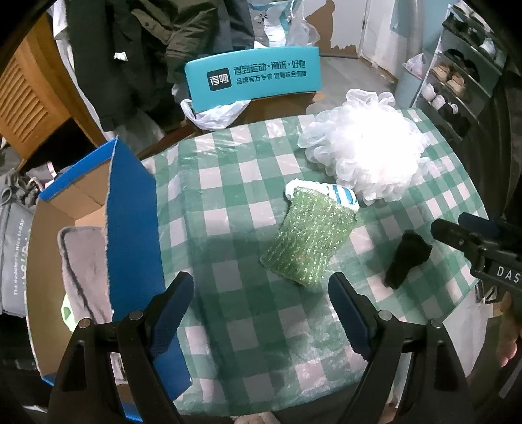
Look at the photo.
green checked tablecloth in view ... yes
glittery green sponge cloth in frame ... yes
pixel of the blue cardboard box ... [130, 221]
